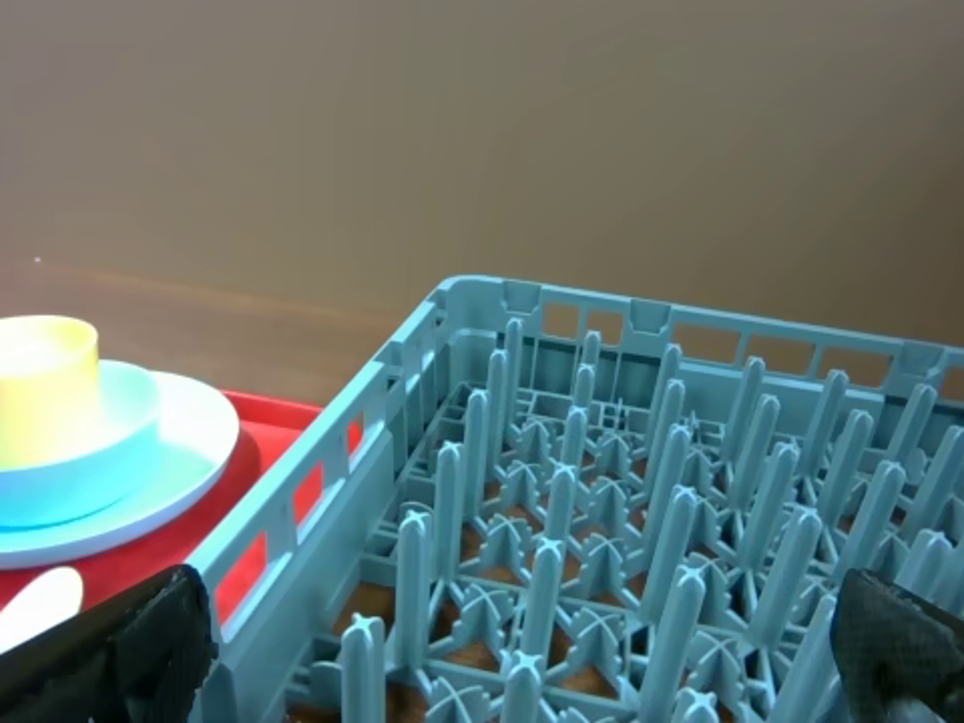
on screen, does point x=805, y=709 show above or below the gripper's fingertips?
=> In the shot, point x=805, y=709 is below the gripper's fingertips.
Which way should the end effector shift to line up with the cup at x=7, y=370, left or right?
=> Aligning the TCP with the cup at x=7, y=370 requires a shift to the left.
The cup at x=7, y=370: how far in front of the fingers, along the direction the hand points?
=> Along the tool axis, the cup at x=7, y=370 sits beyond the tool tip by 8.6 in.
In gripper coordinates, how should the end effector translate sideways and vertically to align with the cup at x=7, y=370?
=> In the gripper's own frame, pointing the fingers straight at the cup at x=7, y=370 calls for a shift of 10.2 in left and 2.7 in down.
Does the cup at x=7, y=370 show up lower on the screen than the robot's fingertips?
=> No.
